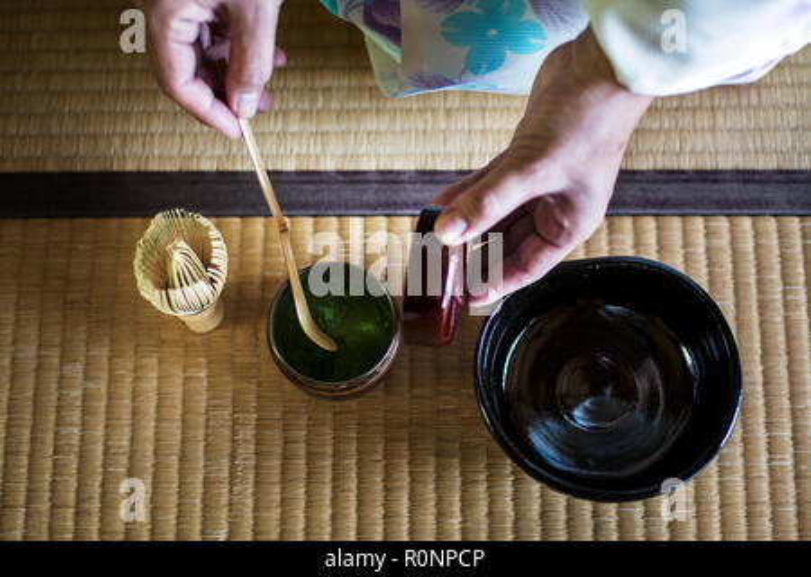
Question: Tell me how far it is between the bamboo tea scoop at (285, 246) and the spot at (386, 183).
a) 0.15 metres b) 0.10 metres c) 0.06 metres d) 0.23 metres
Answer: b

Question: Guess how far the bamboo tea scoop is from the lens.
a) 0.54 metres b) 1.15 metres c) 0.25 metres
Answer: a

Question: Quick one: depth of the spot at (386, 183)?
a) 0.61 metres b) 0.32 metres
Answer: a

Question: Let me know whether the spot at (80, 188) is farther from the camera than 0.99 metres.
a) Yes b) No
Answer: b

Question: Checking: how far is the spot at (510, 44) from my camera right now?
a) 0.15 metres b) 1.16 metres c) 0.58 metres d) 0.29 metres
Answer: c

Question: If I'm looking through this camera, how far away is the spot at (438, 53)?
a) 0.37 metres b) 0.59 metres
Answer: b

